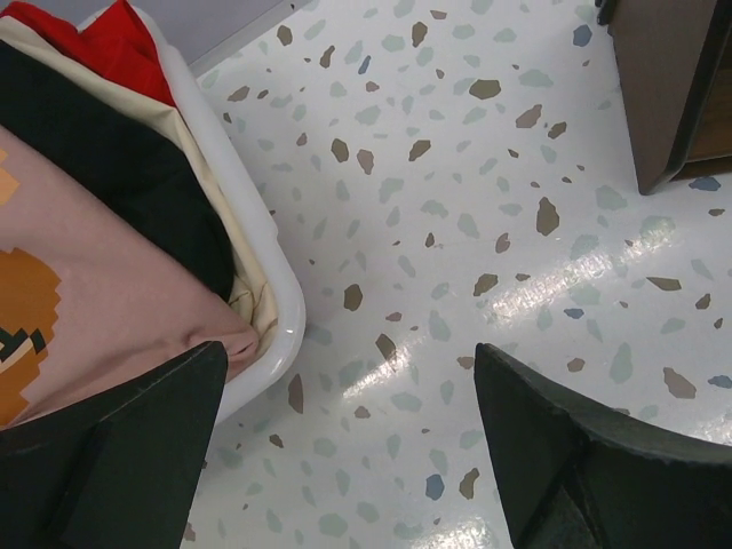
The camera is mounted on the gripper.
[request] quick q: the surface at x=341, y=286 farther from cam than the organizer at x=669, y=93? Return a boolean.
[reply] True
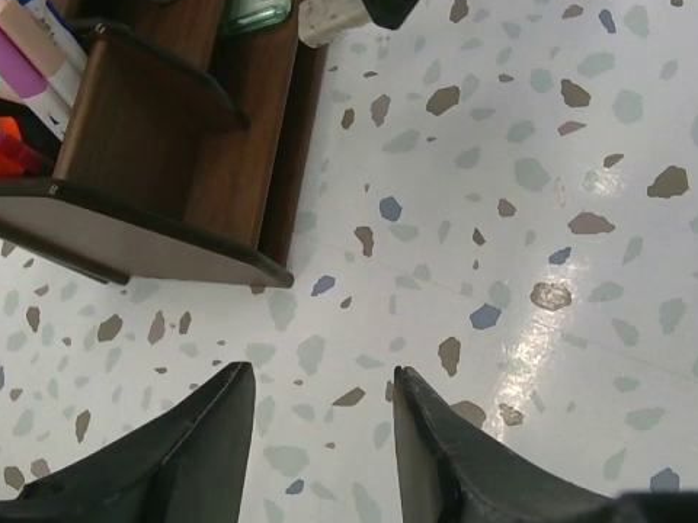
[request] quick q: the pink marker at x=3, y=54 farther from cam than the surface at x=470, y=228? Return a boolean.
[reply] False
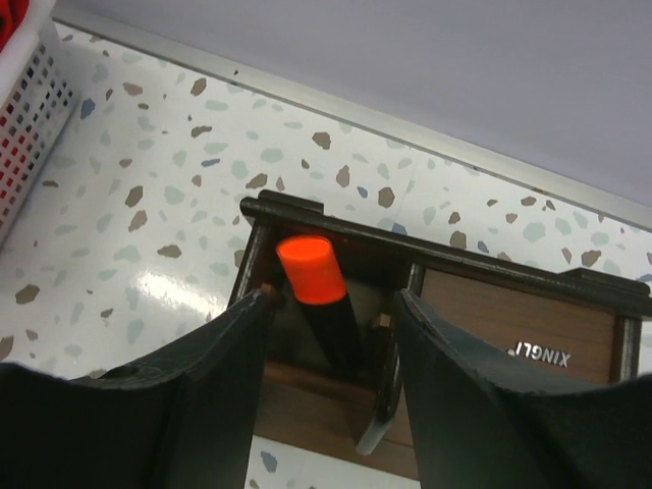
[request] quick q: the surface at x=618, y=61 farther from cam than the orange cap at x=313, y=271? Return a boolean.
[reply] True
